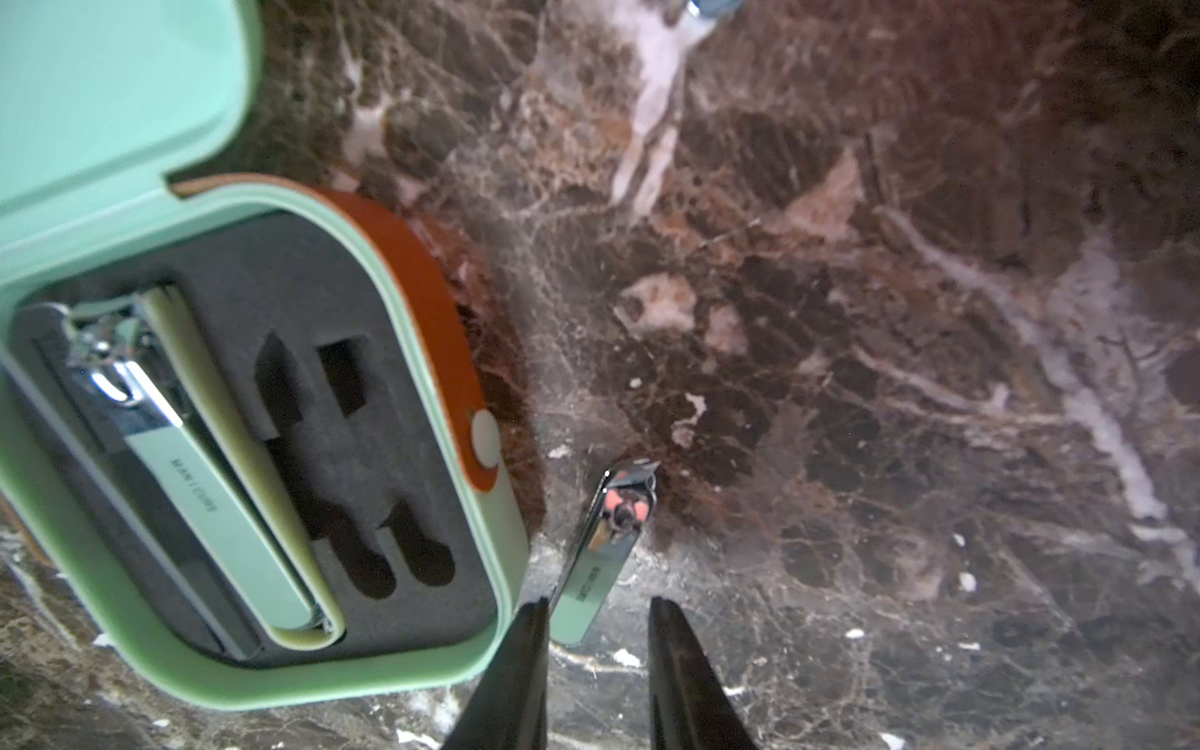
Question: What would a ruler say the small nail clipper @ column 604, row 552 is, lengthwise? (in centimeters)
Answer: 5.4 cm.

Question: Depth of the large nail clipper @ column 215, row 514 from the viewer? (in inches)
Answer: 3.7 in.

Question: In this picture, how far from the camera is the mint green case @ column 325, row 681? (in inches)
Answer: 4.4 in.

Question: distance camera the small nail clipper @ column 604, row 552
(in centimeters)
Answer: 10.0 cm.

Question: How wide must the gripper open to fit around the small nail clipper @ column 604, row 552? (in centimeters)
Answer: 1.3 cm.

